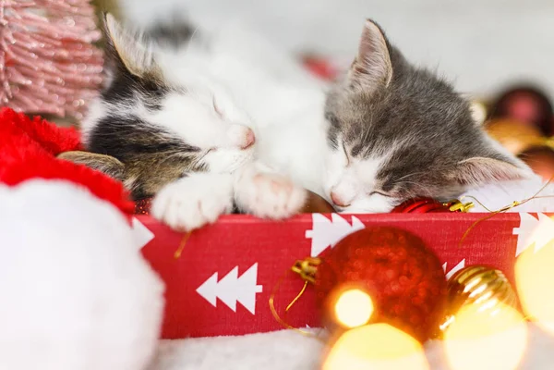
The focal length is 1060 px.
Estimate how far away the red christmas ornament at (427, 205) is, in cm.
56.4
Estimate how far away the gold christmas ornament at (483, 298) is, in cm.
51.5
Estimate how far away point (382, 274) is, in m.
0.490
